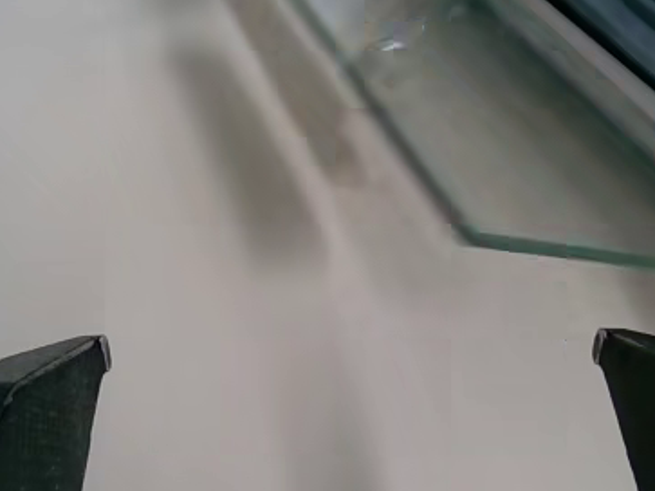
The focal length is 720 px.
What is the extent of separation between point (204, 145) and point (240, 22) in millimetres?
92

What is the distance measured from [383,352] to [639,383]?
0.096 meters

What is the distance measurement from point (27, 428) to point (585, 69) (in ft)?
0.800

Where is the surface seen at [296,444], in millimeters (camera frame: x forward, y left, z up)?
(158, 7, -45)

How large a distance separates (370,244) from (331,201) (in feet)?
0.074

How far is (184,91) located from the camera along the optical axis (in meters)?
0.262

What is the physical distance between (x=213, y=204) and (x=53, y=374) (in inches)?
5.43

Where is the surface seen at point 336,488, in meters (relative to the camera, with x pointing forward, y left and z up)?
(0.151, -0.002, -0.053)

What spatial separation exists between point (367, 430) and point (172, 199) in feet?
0.312

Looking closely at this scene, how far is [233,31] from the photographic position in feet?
0.986

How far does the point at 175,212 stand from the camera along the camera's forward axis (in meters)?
0.212

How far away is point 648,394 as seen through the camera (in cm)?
8.8

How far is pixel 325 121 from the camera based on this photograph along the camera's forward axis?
261mm

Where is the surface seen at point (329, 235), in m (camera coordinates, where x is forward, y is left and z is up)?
(0.215, -0.001, 0.003)

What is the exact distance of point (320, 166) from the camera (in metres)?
0.241

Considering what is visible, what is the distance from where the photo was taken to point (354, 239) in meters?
0.216

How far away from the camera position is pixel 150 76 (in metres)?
0.265

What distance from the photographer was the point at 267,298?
0.627 ft
